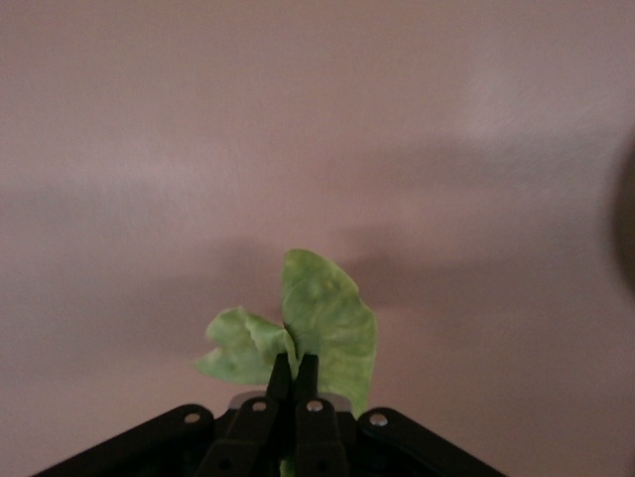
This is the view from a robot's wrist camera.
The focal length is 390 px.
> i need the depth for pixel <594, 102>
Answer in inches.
10.0in
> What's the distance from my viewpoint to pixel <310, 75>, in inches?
10.1in
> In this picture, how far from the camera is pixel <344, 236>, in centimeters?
27.4cm
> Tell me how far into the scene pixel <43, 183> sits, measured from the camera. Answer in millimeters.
273mm
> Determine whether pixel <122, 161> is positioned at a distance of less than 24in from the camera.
Yes
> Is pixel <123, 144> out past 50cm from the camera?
No
